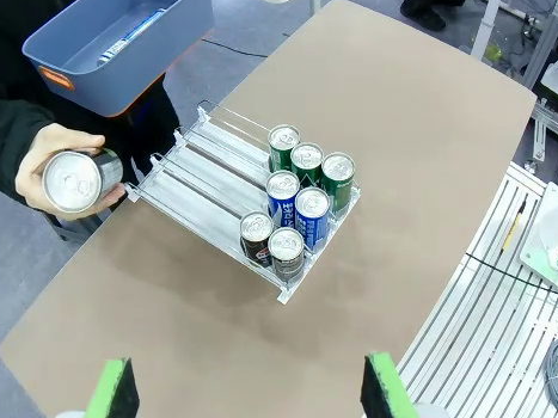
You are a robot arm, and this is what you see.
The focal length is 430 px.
Looking through the camera, the dispenser at (202, 174) is about 2.7 feet away.
The estimated depth of the spot at (294, 287) from the camera is 2.3 feet.
Between the spot at (57, 262) and the spot at (264, 55), the lens is nearest to the spot at (57, 262).
